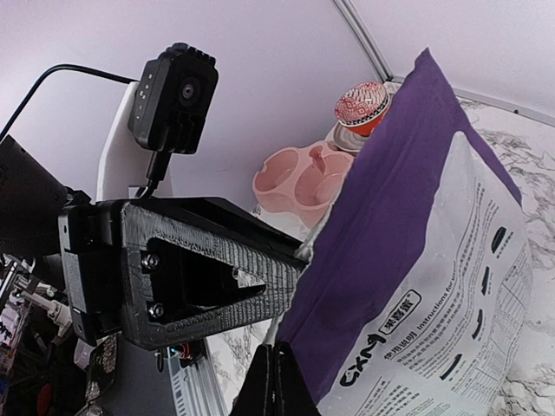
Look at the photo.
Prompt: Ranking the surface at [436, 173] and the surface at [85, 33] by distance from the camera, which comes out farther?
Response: surface at [85, 33]

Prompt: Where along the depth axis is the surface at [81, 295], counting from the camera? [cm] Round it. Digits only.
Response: 10

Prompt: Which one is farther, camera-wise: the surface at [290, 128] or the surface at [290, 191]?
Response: surface at [290, 128]

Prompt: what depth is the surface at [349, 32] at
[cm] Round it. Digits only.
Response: 66

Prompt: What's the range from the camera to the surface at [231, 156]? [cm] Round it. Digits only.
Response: 70

